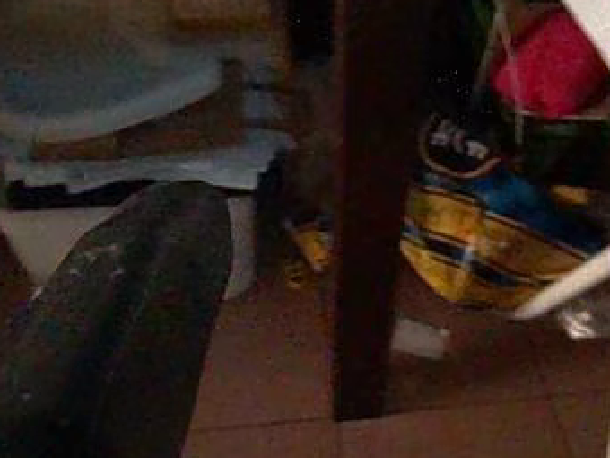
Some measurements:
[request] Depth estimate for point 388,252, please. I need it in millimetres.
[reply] 674 millimetres or so.
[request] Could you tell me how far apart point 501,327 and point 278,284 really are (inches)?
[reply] Around 12.0 inches, point to point.
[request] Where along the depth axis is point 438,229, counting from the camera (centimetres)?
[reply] 87.2 centimetres or so.
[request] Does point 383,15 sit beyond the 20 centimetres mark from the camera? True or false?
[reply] True
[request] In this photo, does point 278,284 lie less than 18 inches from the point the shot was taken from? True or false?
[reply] False
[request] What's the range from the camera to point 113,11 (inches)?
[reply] Looks like 37.8 inches.
